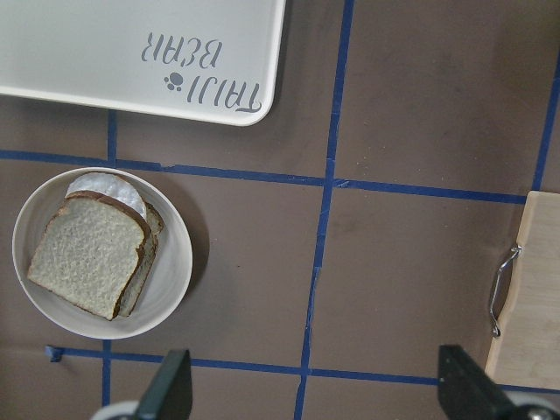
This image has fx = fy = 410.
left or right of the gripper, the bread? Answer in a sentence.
To bring the tool in line with the bread, nudge it left.
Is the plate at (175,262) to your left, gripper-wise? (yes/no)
Yes
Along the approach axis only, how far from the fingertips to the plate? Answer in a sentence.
The gripper's remaining advance to be level with the plate is 305 mm.
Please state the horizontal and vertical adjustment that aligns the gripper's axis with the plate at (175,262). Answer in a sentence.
The gripper should go 135 mm to the left and 36 mm down.
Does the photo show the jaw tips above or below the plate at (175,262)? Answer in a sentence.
In the photo, the jaw tips are below the plate at (175,262).
